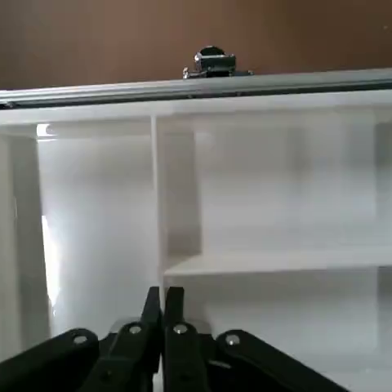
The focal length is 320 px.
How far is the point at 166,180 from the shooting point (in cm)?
16.5

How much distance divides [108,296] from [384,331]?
148 mm

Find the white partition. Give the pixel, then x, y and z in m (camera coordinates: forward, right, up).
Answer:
(265,204), at (0.167, 0.036, -0.005)

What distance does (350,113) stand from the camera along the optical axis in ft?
0.502

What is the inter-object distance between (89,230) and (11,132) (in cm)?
6.2

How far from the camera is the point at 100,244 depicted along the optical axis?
168 mm

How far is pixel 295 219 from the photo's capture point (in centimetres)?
16.7

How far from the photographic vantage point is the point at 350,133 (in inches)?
6.50

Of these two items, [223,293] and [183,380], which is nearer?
[183,380]

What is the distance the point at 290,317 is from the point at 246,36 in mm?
224

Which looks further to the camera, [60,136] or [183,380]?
[60,136]

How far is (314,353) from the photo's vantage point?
0.168m

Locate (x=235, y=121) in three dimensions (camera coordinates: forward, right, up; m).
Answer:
(0.156, 0.019, 0.036)

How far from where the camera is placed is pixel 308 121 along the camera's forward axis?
16.3 cm

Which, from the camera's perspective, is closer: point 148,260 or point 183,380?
point 183,380

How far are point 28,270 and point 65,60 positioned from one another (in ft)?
0.611

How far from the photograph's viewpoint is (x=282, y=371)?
8.7cm

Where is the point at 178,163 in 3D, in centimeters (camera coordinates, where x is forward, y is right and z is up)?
(16.5, -0.9, 1.7)
